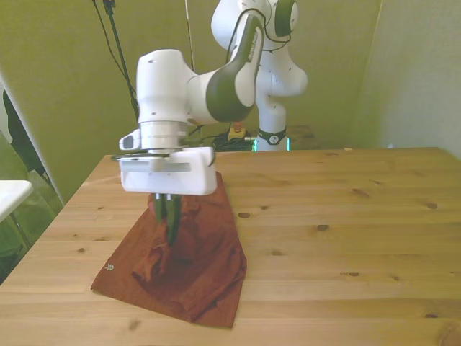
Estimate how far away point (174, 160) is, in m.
0.493
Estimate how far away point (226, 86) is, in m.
0.477
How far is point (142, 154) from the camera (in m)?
0.517
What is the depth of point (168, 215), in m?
0.514
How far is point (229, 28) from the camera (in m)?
0.590
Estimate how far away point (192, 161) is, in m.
0.471
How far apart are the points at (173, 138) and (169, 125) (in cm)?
2.4
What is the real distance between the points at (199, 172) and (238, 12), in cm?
36.1
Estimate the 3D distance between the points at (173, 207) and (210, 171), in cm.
10.2
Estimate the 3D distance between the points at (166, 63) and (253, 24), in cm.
21.2
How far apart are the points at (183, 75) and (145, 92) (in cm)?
7.5
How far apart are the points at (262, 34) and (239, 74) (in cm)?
16.6
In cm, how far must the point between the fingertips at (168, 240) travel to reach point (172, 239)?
1.1
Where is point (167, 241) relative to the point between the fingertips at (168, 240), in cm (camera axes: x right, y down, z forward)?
0.2, 0.0, -1.3
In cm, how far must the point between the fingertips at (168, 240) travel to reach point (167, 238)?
1.6
